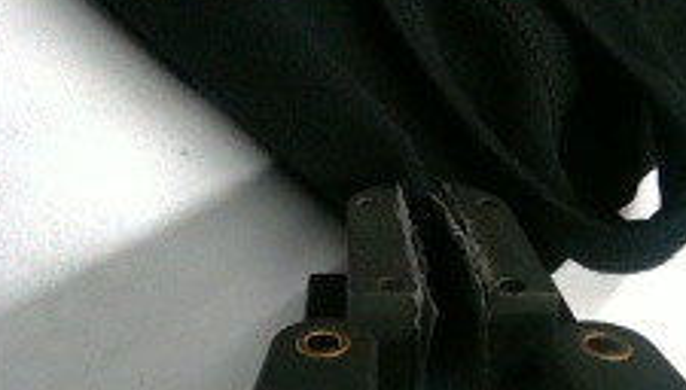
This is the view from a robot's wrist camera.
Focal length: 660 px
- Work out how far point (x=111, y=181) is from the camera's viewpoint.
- 110 mm.
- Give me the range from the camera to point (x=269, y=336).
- 117 mm.
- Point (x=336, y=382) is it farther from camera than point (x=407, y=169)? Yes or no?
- No.
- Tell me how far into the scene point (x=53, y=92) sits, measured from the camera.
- 108 mm.
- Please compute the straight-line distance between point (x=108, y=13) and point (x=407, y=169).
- 58 mm.
